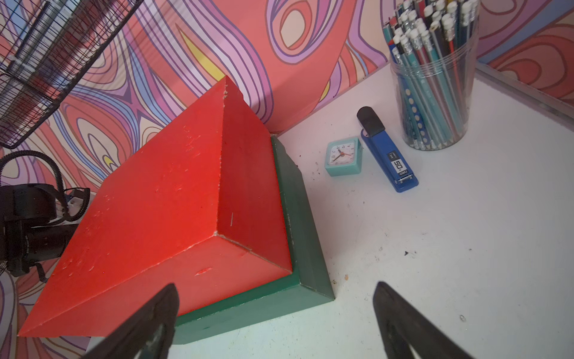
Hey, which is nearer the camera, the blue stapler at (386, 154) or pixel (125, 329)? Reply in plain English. Comparing the blue stapler at (386, 154) and pixel (125, 329), the smaller distance from the camera belongs to pixel (125, 329).
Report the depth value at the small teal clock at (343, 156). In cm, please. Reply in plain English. Relative to the camera, the small teal clock at (343, 156) sits at a depth of 38.7 cm.
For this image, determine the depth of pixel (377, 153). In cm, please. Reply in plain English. The camera sees pixel (377, 153) at a depth of 35.6 cm.
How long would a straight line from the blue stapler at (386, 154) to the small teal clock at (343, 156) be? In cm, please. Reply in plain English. A straight line from the blue stapler at (386, 154) to the small teal clock at (343, 156) would be 8.2 cm long.
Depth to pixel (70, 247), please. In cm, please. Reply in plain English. The camera sees pixel (70, 247) at a depth of 30.6 cm.
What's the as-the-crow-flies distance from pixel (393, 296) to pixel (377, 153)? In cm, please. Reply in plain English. Measured point to point, pixel (393, 296) and pixel (377, 153) are 31.6 cm apart.
